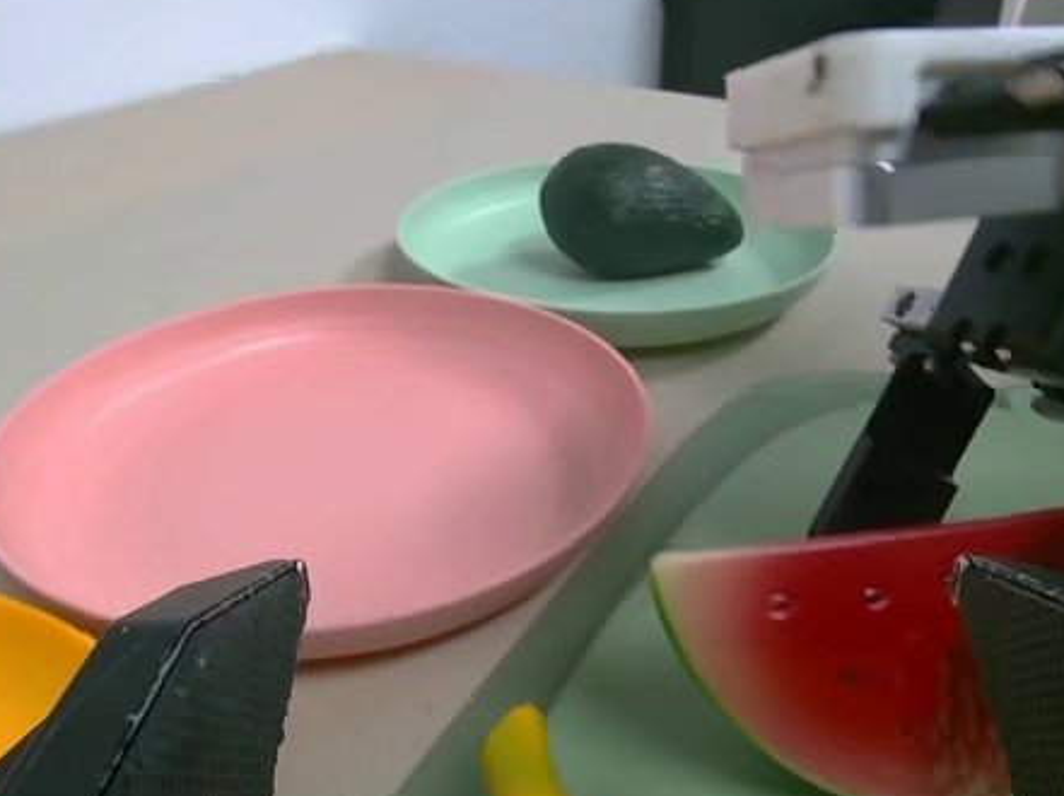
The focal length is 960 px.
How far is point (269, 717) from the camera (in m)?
0.09
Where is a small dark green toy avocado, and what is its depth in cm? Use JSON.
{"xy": [640, 206], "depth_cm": 37.6}
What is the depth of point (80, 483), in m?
0.28
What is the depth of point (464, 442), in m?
0.30
